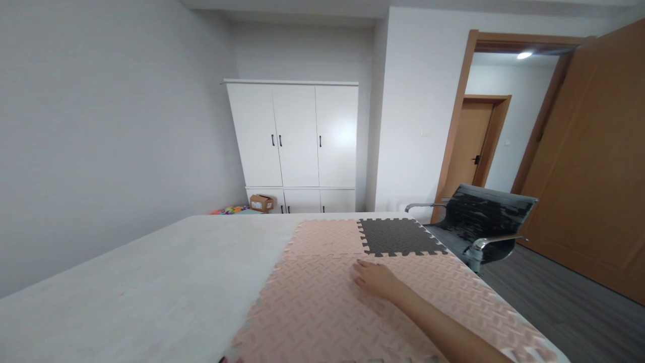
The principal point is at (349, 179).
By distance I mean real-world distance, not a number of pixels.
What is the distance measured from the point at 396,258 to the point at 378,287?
24.2 cm

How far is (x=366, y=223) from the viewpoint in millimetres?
787

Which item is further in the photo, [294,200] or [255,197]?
[294,200]

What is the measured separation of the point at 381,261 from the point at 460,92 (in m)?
1.664

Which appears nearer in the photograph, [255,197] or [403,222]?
[403,222]

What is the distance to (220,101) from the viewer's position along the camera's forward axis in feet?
4.033

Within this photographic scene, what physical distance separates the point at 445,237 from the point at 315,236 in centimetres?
106.9

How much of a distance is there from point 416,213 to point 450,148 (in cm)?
91.0

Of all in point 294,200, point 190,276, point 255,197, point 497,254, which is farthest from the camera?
point 294,200

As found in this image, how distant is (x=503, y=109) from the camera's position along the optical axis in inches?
105.83

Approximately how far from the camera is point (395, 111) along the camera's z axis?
4.125 ft

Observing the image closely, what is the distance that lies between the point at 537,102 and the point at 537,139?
2.861 meters

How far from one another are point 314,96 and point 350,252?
148.1cm

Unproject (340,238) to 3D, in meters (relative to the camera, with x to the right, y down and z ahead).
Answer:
(-0.038, 0.324, 0.647)

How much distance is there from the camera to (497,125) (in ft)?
9.436

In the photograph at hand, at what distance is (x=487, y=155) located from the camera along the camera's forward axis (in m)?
3.223

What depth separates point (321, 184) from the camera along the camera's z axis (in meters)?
1.641

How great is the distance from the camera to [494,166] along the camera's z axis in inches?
129.81

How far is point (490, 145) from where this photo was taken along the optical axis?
122.42 inches

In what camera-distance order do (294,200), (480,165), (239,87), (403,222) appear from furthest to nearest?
1. (480,165)
2. (294,200)
3. (239,87)
4. (403,222)

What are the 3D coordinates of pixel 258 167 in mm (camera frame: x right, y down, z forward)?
(-909, -151, 1560)

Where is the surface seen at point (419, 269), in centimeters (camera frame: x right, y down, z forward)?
(21.4, 36.7, 47.9)

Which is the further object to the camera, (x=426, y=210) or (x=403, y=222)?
(x=426, y=210)
